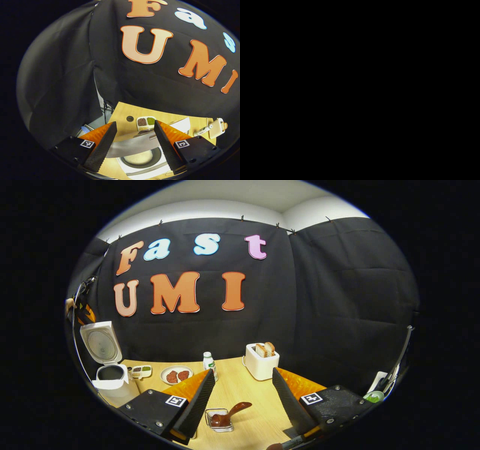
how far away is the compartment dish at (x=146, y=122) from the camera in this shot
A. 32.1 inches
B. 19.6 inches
B

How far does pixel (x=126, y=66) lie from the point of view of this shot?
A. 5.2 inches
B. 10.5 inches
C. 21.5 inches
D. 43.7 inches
C

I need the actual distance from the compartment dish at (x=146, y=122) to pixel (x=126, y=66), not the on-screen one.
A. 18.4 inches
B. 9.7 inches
A

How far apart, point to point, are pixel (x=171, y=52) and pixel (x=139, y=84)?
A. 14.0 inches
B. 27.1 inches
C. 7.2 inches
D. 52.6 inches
A

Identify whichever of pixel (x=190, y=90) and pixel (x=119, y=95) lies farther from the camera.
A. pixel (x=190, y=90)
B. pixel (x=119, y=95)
B

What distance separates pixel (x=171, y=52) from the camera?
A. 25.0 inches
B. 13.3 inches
B

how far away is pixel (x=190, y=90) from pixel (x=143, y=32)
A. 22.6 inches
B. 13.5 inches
A

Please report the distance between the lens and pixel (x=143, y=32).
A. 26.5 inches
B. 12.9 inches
B

